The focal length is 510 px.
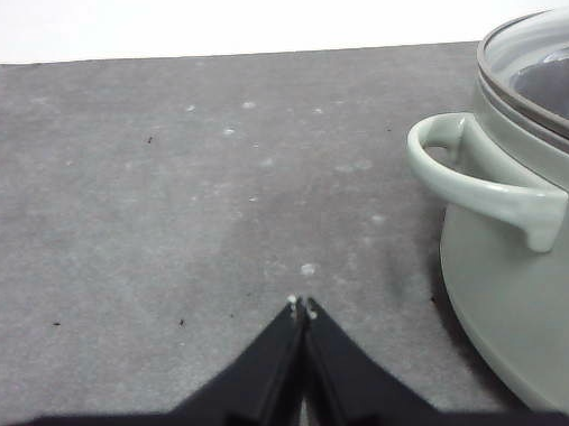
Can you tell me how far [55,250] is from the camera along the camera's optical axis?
1.182 feet

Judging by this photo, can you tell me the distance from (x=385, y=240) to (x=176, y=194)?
0.568ft

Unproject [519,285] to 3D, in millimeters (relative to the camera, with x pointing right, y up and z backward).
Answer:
(90, -28, -193)

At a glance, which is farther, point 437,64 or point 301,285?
point 437,64

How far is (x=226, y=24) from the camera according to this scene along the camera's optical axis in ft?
2.33

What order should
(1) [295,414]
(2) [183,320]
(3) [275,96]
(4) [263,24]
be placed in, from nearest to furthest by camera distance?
(1) [295,414]
(2) [183,320]
(3) [275,96]
(4) [263,24]

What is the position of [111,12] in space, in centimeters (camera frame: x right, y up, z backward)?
(-23.2, 27.0, -69.9)

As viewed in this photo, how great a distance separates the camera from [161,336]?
28.7 centimetres

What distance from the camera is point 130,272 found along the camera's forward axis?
0.34 m

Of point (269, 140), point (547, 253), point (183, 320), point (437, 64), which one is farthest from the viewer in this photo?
point (437, 64)

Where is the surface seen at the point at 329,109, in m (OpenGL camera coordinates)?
(0.048, 0.111, -0.544)

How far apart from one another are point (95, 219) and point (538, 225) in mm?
317

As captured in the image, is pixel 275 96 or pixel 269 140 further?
pixel 275 96

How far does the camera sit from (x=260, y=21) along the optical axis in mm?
712

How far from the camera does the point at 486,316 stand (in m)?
0.22

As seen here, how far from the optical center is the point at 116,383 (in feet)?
0.86

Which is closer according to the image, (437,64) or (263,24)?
(437,64)

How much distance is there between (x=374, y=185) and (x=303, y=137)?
111 millimetres

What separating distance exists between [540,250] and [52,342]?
0.829ft

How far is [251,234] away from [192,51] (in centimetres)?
45.7

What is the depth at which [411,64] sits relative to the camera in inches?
25.53

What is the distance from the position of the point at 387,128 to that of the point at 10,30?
0.55 meters

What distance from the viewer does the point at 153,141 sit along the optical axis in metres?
0.50
